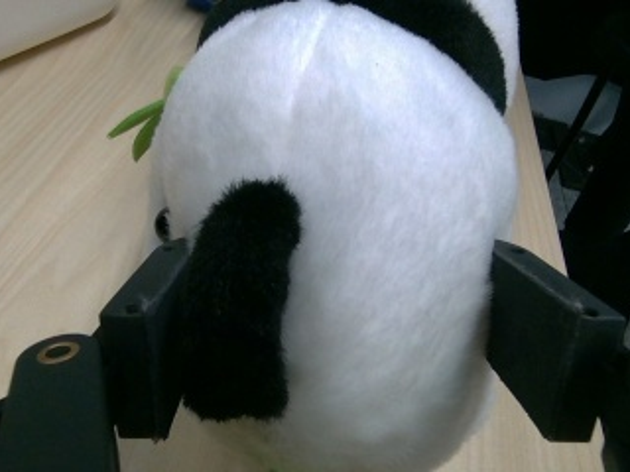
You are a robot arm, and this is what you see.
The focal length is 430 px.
Between point (319, 52) and point (564, 67), the object deeper in the scene is point (564, 67).
Relative to the camera, point (359, 193) sits at a depth of 0.08 m.
The estimated depth of point (134, 427) from the camera is 0.07 m.
The nearer to the camera, of point (111, 40) and point (191, 79), is point (191, 79).
Point (176, 396) sits 0.08 m from the camera.
Taking depth into account, point (134, 427) and point (191, 79) are 0.07 m apart.
